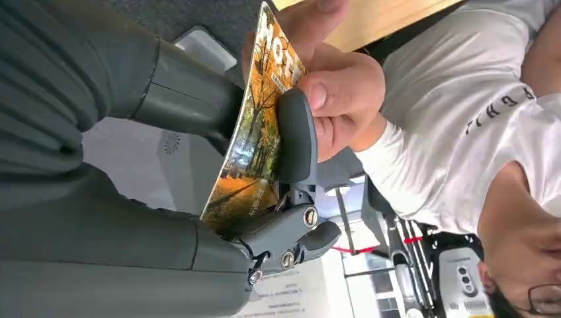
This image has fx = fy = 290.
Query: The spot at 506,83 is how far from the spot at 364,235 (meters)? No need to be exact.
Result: Around 5.22 m, point to point.
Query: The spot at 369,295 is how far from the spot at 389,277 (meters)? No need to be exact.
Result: Around 0.51 m, point to point.
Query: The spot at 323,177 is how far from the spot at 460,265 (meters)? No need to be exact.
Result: Around 2.07 m, point to point.
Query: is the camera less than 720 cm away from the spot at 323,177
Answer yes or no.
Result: Yes.
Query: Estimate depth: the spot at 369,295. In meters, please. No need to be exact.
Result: 5.29 m from the camera.
